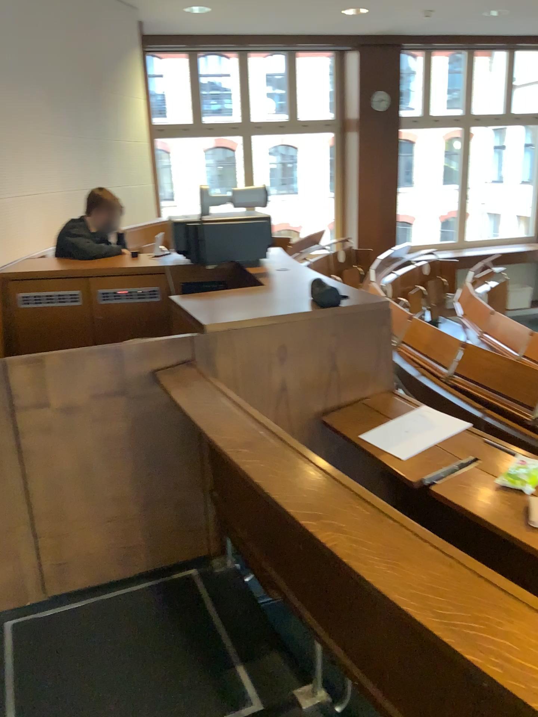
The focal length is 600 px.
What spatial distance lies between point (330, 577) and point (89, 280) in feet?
7.87

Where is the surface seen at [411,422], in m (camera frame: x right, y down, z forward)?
(0.48, 0.24, 2.01)

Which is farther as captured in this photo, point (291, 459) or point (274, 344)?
point (274, 344)

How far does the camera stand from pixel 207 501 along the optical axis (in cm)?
215

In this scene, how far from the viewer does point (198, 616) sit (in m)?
1.91

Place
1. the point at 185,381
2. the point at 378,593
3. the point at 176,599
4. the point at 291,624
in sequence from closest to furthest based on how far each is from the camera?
the point at 378,593
the point at 185,381
the point at 176,599
the point at 291,624

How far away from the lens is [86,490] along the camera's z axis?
1970 millimetres

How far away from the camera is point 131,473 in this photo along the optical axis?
6.61 feet

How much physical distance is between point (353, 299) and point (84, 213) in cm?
235

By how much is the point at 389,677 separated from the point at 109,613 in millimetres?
1054

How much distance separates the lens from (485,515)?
1518mm

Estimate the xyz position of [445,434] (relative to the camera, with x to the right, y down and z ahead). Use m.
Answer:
(0.57, 0.27, 1.92)

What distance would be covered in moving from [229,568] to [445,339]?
172cm

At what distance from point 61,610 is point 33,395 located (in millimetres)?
728

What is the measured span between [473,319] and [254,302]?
258 centimetres

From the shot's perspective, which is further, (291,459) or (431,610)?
(291,459)

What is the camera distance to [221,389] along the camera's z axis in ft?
5.54

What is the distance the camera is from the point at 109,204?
12.7 ft

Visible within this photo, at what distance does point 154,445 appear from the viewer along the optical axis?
6.63 feet

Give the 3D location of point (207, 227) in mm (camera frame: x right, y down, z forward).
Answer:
(-317, -648, 3125)

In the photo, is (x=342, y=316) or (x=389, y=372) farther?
(x=389, y=372)

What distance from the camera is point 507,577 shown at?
165 centimetres

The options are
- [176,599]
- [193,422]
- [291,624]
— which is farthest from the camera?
[291,624]
